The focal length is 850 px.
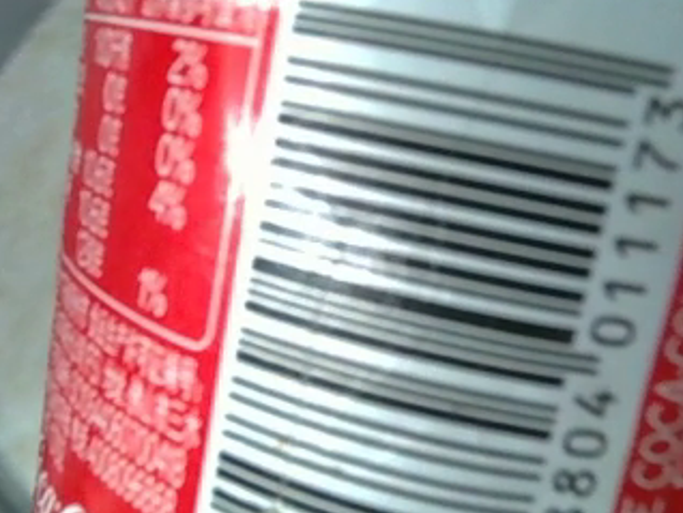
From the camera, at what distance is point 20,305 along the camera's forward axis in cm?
52.4

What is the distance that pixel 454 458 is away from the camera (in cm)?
5.2

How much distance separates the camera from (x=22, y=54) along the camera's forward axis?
66.2 centimetres

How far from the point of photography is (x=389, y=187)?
0.167 feet

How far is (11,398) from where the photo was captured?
48.9cm

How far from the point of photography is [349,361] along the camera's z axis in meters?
0.05

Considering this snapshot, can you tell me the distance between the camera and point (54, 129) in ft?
1.95

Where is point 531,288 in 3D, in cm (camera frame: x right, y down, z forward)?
(1.1, 0.2, 5.1)

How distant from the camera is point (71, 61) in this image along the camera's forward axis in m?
0.62

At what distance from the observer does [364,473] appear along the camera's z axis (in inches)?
2.04

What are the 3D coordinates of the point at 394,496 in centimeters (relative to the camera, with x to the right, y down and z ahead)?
(0.3, 1.5, 5.2)
